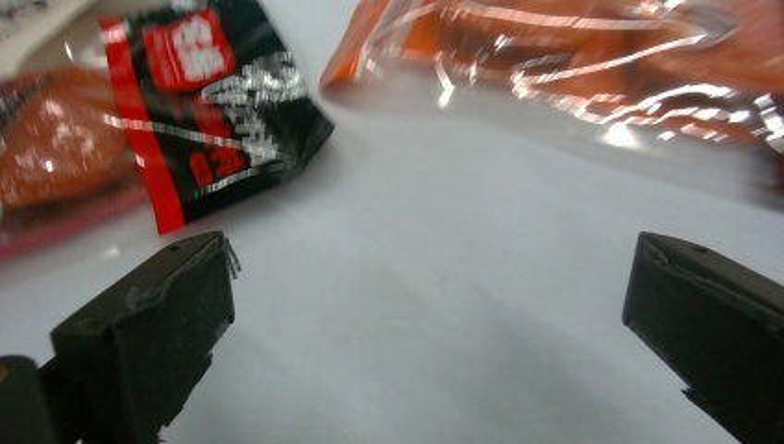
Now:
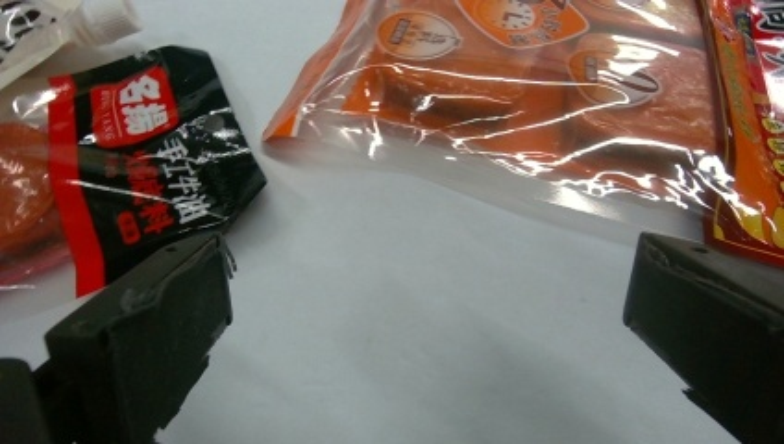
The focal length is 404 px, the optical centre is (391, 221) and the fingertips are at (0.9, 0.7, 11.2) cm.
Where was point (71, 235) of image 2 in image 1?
[146, 176]
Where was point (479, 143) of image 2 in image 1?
[542, 87]
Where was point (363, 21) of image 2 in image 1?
out of view
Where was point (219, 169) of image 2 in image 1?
[280, 113]
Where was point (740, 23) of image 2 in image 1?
out of view
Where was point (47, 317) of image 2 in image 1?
[129, 257]
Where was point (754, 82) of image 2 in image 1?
out of view
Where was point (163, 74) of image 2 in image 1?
[213, 15]
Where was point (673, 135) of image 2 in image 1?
[746, 78]
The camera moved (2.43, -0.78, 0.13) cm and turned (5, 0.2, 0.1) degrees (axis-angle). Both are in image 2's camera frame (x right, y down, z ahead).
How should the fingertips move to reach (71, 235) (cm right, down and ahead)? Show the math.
Same point in image 1: (146, 176)
Lens distortion: small
Without the rotation = (146, 176) rotated by (-5, -0.2, -0.1) degrees = (145, 212)
Parallax in x = 145 − 71 = 74 px
Pixels from centre = 145 − 391 = -246 px
Depth = (focal length × move right − pixels from centre × move ahead) / parallax = (404 × 2.43 − (-246) × 0.13) / 74 = (981.72 − (-31.98)) / 74 = 1013.7 / 74 = 13.7 cm
Right of the camera = (x − centre x) × depth / focal length = (71 − 391) × 13.7 / 404 = -10.9 cm
Down from the camera = (y − centre y) × depth / focal length = (235 − 221) × 13.7 / 404 = 0.5 cm
From the fingertips = (right, down, depth) − fingertips = (-10.9, 0.5, 13.7) − (0.9, 0.7, 11.2) = (-11.8, -0.2, 2.5) cm
Between the fingers? no
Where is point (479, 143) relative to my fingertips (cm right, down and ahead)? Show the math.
Same point in image 1: (542, 87)
Lens distortion: small
Without the rotation = (542, 87) rotated by (-5, -0.2, -0.1) degrees = (537, 125)
Parallax in x = 537 − 479 = 58 px
Pixels from centre = 537 − 391 = 146 px
Depth = (focal length × move right − pixels from centre × move ahead) / parallax = (404 × 2.43 − 146 × 0.13) / 58 = (981.72 − 18.98) / 58 = 962.74 / 58 = 16.6 cm
Right of the camera = (x − centre x) × depth / focal length = (479 − 391) × 16.6 / 404 = 3.6 cm
Down from the camera = (y − centre y) × depth / focal length = (143 − 221) × 16.6 / 404 = -3.2 cm
From the fingertips = (right, down, depth) − fingertips = (3.6, -3.2, 16.6) − (0.9, 0.7, 11.2) = (2.7, -3.9, 5.4) cm
Between the fingers? no
